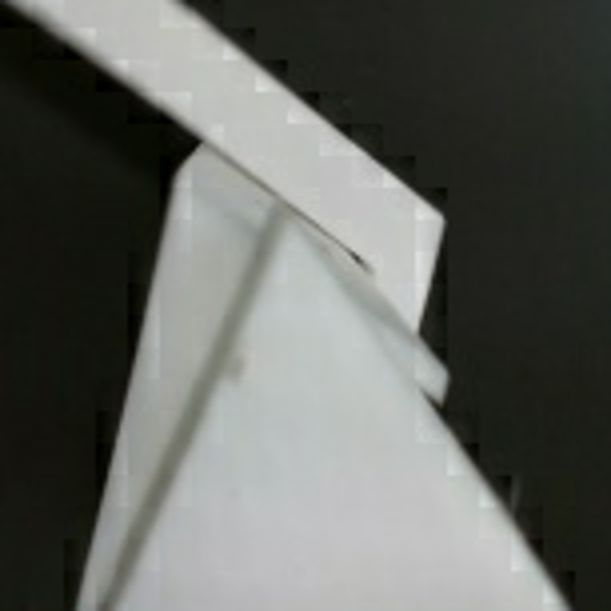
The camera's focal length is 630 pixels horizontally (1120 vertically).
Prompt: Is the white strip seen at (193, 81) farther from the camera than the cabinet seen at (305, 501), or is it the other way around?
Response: the white strip

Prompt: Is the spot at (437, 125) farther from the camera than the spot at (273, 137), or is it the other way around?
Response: the spot at (437, 125)

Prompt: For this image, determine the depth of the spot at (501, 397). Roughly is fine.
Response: approx. 27 centimeters

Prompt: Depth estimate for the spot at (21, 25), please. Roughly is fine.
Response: approx. 24 centimeters

